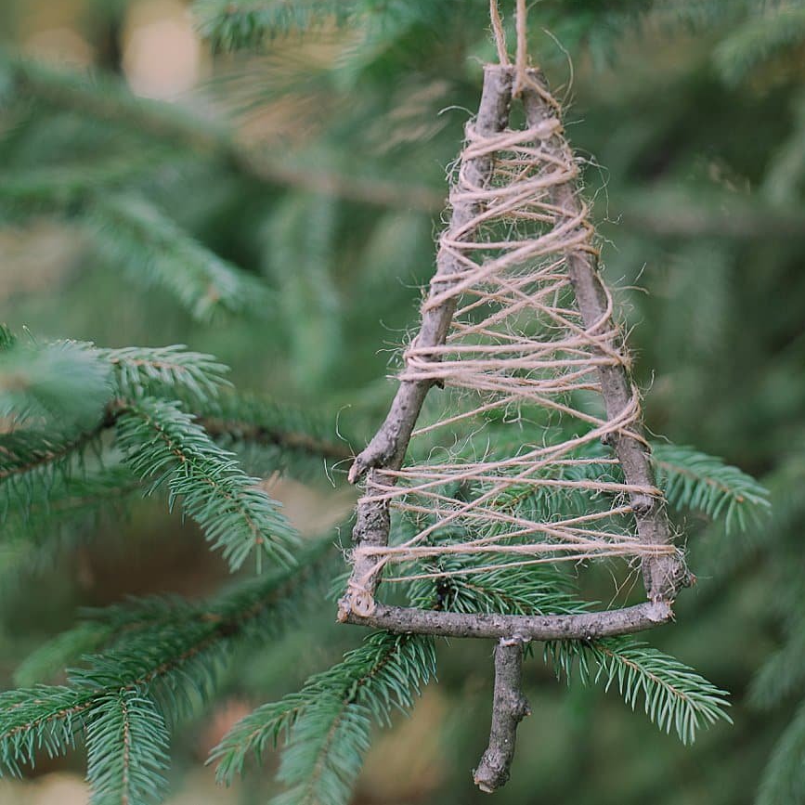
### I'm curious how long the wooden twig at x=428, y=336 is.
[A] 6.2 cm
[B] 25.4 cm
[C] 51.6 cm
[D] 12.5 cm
[D]

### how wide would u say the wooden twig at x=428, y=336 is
0.6 cm

